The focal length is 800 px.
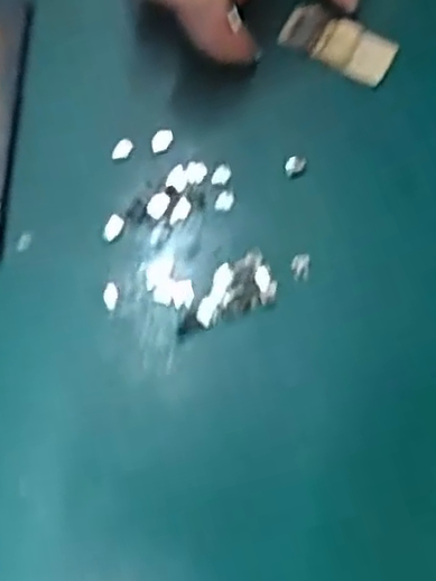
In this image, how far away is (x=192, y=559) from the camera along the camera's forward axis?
274 millimetres

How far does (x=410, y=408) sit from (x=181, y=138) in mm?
119

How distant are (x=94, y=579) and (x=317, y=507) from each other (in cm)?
7.7

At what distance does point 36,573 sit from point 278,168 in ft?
0.513

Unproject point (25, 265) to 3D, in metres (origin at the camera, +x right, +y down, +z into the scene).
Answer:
(-0.063, -0.008, 0.258)

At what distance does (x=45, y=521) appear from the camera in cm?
27.1

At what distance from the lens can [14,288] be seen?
259 millimetres

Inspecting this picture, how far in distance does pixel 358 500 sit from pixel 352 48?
0.156 meters

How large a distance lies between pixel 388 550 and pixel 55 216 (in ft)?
0.500

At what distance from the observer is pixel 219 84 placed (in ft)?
0.941

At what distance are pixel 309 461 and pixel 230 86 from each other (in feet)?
0.437

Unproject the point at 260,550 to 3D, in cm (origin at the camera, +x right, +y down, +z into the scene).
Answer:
(1.3, 8.5, 27.5)

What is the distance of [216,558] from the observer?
0.275 meters

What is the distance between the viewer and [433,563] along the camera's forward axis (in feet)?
0.881

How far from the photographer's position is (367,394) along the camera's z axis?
278mm

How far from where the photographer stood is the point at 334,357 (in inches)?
10.91

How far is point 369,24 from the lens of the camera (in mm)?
291

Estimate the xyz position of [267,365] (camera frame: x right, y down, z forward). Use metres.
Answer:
(0.016, 0.025, 0.278)
